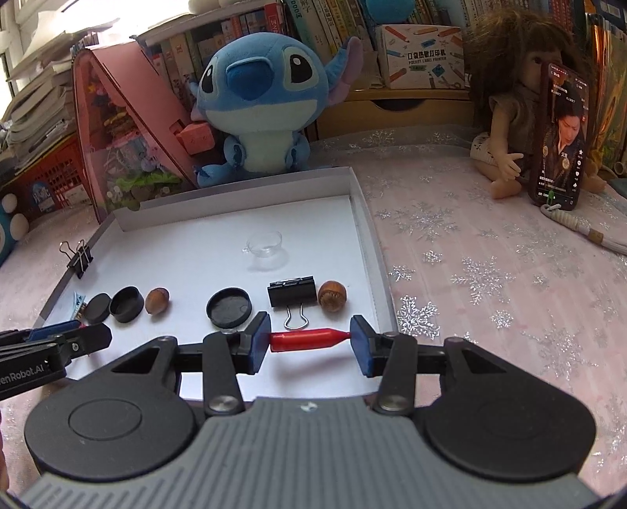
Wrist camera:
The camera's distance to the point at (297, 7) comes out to 30.5 cm.
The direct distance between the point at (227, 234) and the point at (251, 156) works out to 8.8 cm.
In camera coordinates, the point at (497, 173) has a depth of 27.1 cm.
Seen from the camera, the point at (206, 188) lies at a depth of 29.7 cm.
